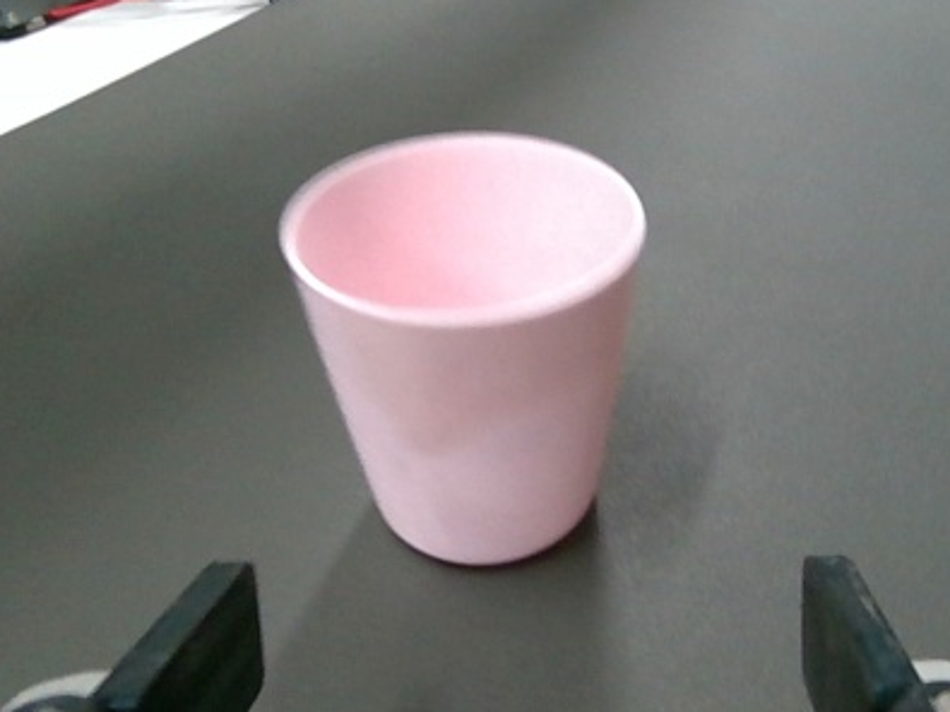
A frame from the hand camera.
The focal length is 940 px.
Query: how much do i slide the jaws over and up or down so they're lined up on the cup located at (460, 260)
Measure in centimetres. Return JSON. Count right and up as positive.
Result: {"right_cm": -2.4, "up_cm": 5.8}
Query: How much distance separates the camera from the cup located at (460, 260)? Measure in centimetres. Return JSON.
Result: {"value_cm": 23.8}
